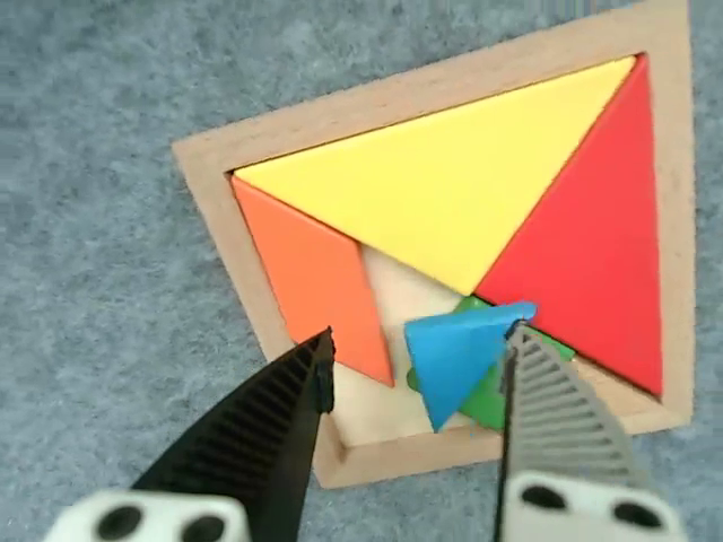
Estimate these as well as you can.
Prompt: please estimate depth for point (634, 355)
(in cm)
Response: 14.4 centimeters.

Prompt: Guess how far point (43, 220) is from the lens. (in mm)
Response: 141 millimeters.

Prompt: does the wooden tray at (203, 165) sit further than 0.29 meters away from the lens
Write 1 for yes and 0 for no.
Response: 0

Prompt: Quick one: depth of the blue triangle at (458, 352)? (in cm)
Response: 13.7 centimeters.

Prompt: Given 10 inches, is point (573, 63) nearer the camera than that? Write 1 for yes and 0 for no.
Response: 1

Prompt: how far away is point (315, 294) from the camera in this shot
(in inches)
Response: 5.4 inches.

